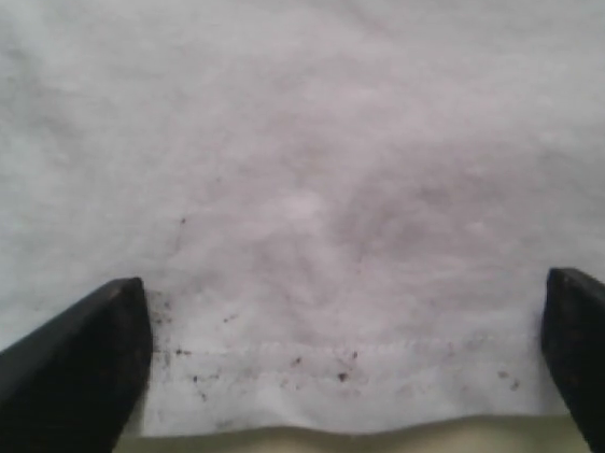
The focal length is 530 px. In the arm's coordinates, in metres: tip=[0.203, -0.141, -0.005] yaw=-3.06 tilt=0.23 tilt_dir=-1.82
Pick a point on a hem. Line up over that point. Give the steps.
Hem: pixel (340, 405)
Where the gripper would land: (344, 305)
Offset right in the picture ~ -0.002 m
Offset up in the picture ~ -0.021 m
Picture right, in the arm's axes = (cos(yaw), sin(yaw)) = (cos(-3.06), sin(-3.06)) = (-0.997, -0.082)
Picture up, in the arm's axes = (-sin(yaw), cos(yaw)) = (0.082, -0.997)
Move = offset right * picture right + offset up * picture up = -0.002 * (-0.997, -0.082) + (-0.021) * (0.082, -0.997) = (0.000, 0.021) m
Target = tip + move = (0.203, -0.141) + (0.000, 0.021) = (0.203, -0.120) m
Distance to move = sqrt(0.000**2 + 0.021**2) = 0.021 m
Already lined up (within 0.02 m)? 0.021 >= 0.02, so no
